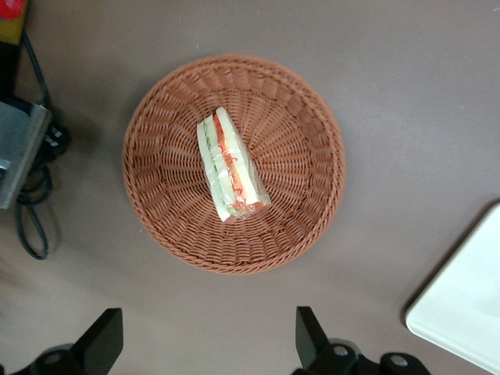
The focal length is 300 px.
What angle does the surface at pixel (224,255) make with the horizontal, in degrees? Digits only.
58
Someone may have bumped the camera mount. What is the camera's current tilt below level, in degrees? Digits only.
75
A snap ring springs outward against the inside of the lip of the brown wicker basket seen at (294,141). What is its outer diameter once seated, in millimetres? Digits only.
275
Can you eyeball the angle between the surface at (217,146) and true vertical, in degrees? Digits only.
42
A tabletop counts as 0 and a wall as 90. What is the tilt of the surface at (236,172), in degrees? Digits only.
42
